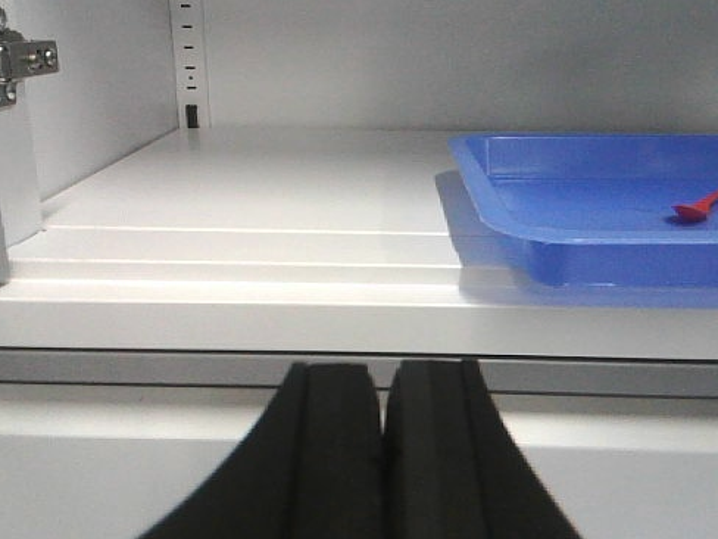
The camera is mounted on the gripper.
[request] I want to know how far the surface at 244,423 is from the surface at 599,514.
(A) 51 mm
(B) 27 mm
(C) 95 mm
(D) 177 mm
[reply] D
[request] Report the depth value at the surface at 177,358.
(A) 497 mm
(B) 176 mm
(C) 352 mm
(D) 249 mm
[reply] C
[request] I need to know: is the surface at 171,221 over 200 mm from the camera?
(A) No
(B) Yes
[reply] B
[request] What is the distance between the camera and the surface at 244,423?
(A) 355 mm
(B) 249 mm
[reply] A
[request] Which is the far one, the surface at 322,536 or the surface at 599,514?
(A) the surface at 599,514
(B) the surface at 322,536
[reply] A
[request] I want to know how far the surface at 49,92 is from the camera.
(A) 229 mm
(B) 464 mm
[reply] B
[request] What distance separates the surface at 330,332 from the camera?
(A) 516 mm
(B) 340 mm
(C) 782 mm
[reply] B
